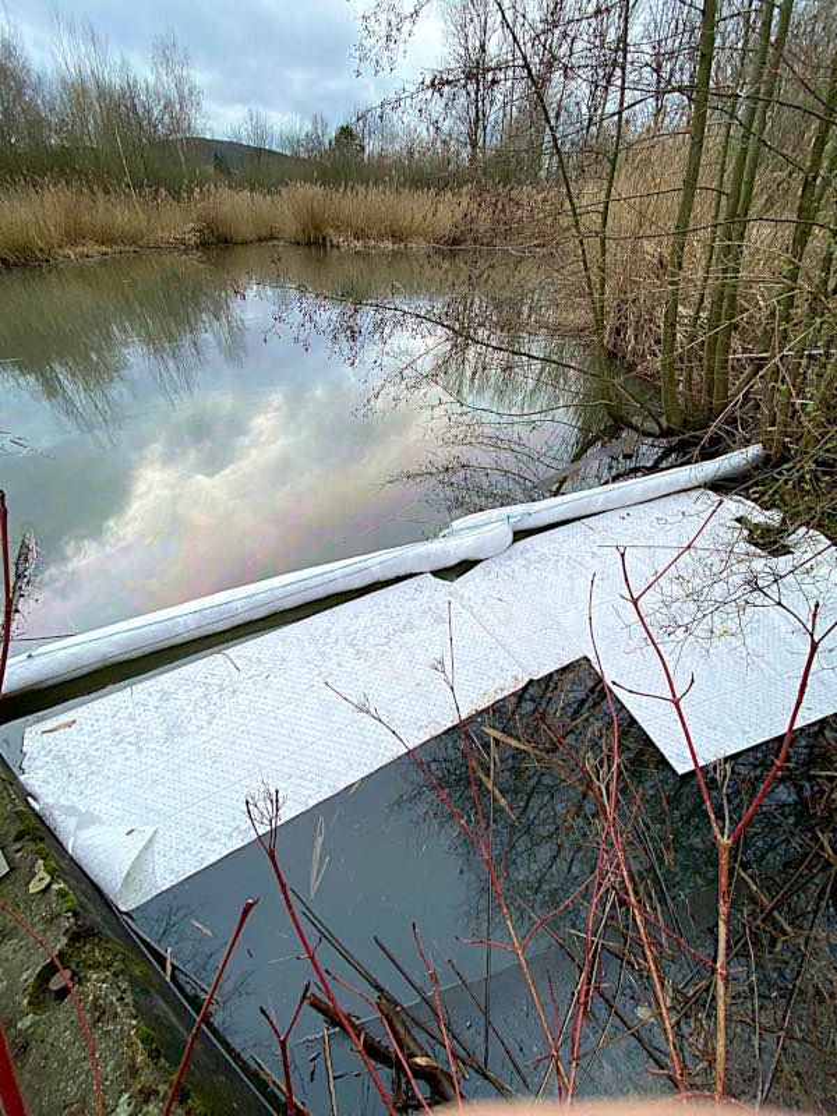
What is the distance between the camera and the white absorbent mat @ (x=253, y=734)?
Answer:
86.6 in.
